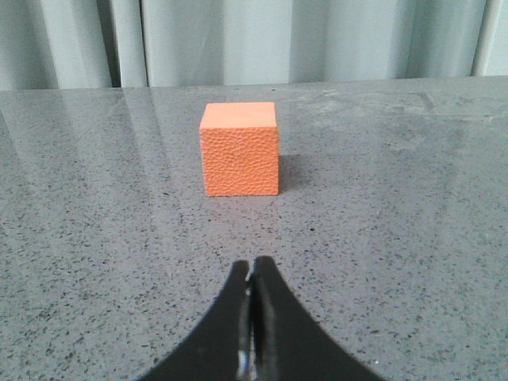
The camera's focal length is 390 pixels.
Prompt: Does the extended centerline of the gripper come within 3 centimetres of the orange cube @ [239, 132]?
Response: Yep.

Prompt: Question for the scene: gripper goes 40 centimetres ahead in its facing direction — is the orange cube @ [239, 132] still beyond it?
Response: Nope.

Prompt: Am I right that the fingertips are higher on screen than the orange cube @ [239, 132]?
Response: Nope.

